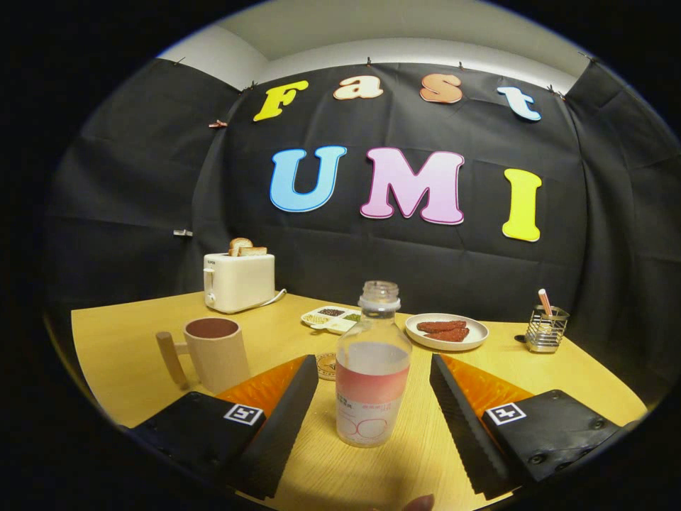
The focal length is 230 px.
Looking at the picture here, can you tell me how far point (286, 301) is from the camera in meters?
0.723

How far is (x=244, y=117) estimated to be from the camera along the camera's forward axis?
1.032 m

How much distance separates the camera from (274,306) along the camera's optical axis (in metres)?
0.662

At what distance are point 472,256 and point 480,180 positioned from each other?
1.004 ft

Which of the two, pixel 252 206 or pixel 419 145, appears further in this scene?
pixel 252 206

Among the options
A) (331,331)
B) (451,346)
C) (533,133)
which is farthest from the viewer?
(533,133)

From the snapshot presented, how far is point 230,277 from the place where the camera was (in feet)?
1.774

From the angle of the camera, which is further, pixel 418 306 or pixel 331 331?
pixel 418 306

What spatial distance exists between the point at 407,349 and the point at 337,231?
2.216 ft

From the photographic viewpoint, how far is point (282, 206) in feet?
2.895

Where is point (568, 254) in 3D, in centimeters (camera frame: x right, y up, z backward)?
(79.4, 1.7, -52.4)

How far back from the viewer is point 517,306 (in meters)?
0.593

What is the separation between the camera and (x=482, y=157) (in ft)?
2.117

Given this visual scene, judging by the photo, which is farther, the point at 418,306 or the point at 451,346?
the point at 418,306

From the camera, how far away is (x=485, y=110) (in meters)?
0.632

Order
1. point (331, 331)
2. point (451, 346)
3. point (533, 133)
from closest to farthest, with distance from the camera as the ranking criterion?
point (451, 346) → point (331, 331) → point (533, 133)

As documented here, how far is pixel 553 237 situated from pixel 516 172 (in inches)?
11.89

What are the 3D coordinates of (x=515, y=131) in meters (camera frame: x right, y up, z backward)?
(0.651, 0.586, -0.592)

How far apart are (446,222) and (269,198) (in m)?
0.692

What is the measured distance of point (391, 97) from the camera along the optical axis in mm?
761

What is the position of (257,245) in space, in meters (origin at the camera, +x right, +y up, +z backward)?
(-0.346, 0.047, -0.927)

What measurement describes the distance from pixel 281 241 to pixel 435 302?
24.15 inches

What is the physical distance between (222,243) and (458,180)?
105.1cm
